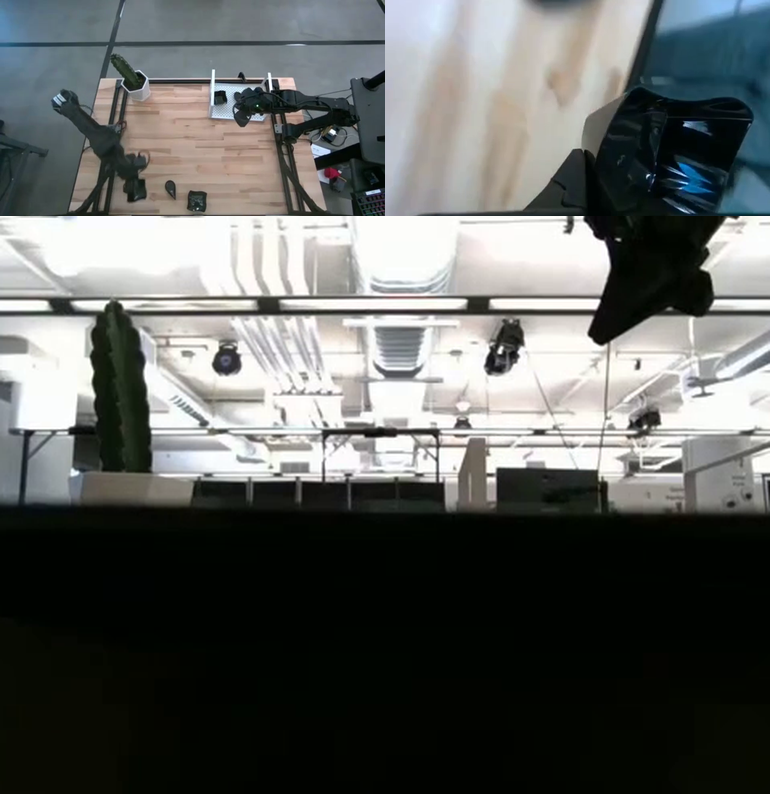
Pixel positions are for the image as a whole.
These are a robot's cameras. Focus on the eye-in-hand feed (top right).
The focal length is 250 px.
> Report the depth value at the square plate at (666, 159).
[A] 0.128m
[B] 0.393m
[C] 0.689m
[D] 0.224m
[A]
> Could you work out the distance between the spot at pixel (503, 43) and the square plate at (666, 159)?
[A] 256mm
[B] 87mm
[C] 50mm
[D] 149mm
[D]
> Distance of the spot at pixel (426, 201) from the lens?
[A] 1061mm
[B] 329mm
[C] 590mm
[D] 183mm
[D]
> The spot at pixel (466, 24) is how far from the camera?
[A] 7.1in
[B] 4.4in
[A]
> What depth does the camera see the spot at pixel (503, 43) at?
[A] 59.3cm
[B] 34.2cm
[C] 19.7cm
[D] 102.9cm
[C]
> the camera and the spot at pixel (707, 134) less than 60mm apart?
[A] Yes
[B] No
[B]
